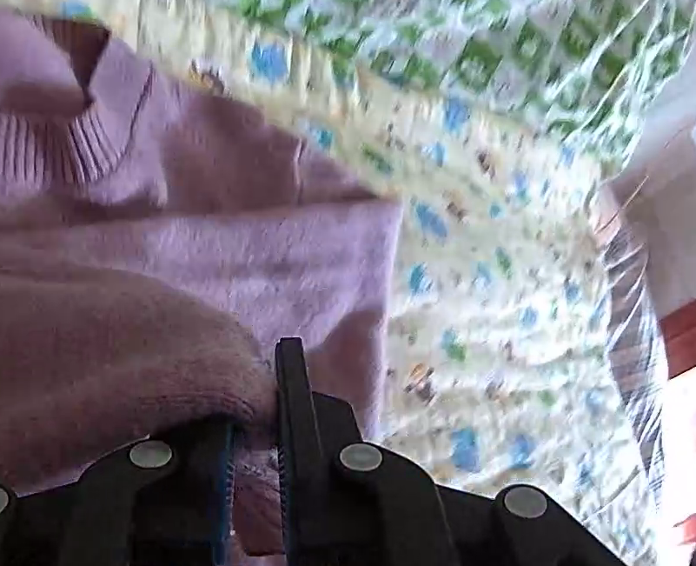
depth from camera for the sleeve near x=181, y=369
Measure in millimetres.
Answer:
100 millimetres.
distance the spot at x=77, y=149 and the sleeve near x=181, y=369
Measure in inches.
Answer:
6.4 inches.
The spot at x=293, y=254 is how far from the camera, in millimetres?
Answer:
271 millimetres.
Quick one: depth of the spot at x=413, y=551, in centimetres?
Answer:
6.4 centimetres.
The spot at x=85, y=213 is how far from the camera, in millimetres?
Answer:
215 millimetres.
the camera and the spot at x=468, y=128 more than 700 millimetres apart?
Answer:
Nope.
